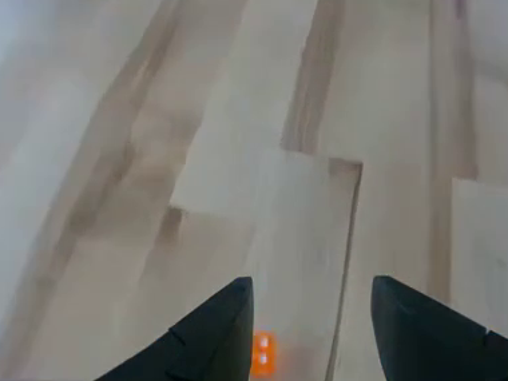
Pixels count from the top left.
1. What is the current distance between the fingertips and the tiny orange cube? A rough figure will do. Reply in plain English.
3 in, roughly.
